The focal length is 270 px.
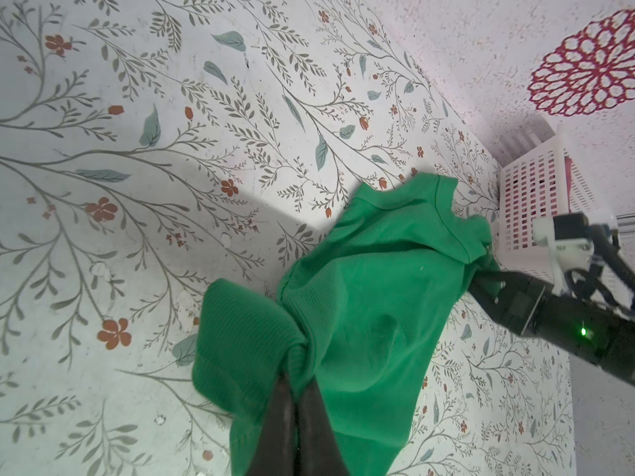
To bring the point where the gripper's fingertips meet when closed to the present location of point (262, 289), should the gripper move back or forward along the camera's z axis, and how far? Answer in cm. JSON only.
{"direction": "forward", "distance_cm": 13.3}

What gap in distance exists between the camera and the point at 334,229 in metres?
0.28

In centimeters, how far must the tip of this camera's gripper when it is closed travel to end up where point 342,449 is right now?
19.8

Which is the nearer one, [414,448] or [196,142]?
[196,142]

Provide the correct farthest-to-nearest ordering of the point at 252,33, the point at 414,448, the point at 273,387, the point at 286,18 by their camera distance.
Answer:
the point at 414,448 → the point at 286,18 → the point at 252,33 → the point at 273,387

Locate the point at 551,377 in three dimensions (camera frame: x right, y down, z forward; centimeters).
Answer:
(47.1, 26.5, 58.1)

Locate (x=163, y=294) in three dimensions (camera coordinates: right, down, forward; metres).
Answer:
(-0.110, 0.037, 0.181)

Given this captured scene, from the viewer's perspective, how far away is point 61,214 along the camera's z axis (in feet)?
0.50

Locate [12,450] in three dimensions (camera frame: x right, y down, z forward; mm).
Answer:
(-162, 106, 129)

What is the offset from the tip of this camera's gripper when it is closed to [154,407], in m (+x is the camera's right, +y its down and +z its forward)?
(-0.100, 0.055, 0.076)

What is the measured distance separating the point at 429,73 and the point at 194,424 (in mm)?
575

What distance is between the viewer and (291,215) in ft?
0.84

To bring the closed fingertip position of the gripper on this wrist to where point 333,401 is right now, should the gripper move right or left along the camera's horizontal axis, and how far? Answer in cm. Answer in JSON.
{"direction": "right", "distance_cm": 2.1}

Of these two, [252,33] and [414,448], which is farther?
[414,448]

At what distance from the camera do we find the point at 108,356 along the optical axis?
0.16m

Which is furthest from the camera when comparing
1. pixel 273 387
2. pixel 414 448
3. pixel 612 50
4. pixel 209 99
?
pixel 612 50

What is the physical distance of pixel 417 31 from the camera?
43.5cm

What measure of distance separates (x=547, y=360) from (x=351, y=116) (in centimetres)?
61.8

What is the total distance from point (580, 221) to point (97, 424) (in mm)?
487

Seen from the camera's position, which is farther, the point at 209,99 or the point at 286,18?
the point at 286,18

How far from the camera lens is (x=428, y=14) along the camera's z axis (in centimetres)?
41.5

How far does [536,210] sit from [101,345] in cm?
59.0

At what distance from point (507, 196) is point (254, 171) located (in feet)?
1.64

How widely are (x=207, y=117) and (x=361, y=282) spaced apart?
203mm

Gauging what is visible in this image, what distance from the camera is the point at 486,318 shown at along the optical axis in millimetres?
457

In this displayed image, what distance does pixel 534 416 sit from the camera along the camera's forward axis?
509 mm

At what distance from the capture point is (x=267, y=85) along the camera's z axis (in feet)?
0.85
